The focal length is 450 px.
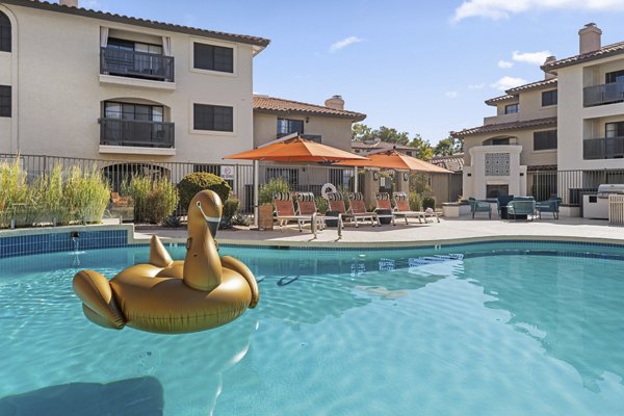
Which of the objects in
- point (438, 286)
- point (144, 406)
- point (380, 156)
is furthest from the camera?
point (380, 156)

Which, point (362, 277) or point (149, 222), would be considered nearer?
point (362, 277)

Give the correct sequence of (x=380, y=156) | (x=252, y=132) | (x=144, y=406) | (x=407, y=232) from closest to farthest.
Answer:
(x=144, y=406) → (x=407, y=232) → (x=380, y=156) → (x=252, y=132)

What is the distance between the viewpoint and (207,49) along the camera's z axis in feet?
70.5

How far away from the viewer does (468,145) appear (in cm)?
3200

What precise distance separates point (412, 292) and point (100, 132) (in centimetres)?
1665

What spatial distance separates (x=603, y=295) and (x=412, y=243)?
4247mm

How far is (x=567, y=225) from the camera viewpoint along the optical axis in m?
14.6

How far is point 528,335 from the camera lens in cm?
496

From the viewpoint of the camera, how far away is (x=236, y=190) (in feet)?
60.8

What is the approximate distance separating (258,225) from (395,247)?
166 inches

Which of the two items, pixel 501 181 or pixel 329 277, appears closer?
pixel 329 277

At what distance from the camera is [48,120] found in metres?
18.3

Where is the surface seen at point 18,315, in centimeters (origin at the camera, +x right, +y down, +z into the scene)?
(-364, 133, 562)

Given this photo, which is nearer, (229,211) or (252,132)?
(229,211)

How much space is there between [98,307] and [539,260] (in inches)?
360

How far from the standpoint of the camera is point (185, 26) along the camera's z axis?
20328 mm

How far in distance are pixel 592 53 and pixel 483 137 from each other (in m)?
9.33

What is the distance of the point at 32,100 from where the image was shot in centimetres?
1800

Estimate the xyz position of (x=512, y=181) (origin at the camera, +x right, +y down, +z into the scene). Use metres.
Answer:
(10.53, -1.39, 23.89)

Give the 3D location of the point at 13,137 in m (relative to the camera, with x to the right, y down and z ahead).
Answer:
(-11.65, -2.74, 17.70)

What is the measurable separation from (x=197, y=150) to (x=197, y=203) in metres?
18.1

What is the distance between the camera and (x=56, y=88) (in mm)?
18438
